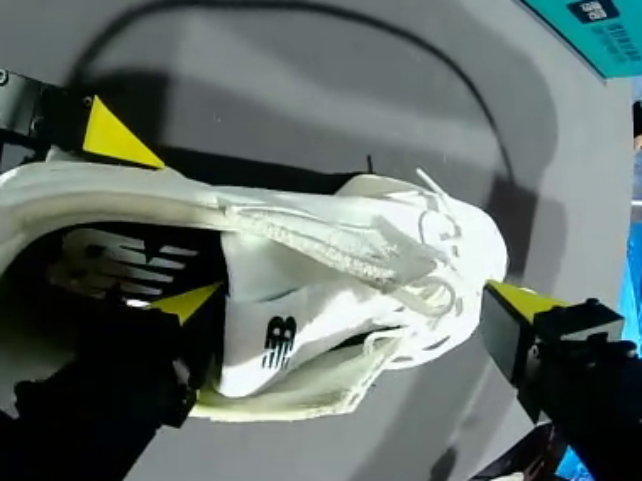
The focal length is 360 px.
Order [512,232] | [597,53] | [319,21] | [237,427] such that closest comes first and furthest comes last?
[319,21] → [237,427] → [512,232] → [597,53]

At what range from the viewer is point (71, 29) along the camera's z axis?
0.124 meters

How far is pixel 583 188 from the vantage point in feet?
1.334

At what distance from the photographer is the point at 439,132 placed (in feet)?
0.810

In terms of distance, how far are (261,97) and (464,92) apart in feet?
0.561

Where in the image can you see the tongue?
[268,320]

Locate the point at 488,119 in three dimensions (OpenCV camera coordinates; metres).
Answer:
(0.145, -0.101, 0.273)

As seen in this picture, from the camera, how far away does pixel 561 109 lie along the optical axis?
34.5 cm

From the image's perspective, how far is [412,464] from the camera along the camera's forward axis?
309mm

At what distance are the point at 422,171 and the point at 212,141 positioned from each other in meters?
0.147

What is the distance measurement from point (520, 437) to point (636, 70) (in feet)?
2.021

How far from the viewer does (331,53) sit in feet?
0.636

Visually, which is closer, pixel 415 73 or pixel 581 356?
pixel 581 356

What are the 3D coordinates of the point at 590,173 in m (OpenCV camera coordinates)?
(0.397, -0.078, 0.417)

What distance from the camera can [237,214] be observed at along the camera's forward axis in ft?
0.315

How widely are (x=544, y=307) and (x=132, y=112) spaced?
0.187m

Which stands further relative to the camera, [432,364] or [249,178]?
[432,364]

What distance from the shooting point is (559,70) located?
33.5 centimetres
